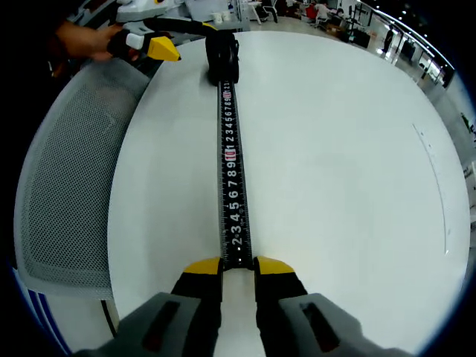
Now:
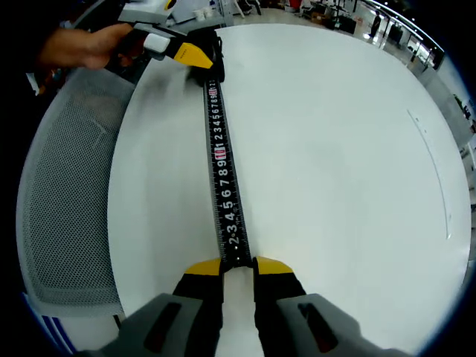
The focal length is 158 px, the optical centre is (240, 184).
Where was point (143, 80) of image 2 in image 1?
[158, 76]
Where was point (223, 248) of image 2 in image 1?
[225, 247]
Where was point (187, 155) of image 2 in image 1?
[196, 154]
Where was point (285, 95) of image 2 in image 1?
[299, 103]
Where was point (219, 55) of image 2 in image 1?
[235, 58]
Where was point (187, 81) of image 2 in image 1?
[202, 80]
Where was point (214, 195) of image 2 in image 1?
[221, 195]
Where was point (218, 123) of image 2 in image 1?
[230, 125]
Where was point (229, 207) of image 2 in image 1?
[235, 208]
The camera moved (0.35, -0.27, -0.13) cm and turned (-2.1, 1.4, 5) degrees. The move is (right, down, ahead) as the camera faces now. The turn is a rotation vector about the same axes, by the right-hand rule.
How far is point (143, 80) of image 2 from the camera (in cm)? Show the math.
Match in image 1: (158, 76)
Lens distortion: too large to triangulate
Depth by eye: about 24.9 cm
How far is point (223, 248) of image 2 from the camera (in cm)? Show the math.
Match in image 1: (225, 247)
Lens distortion: too large to triangulate
Depth by eye: about 11.1 cm
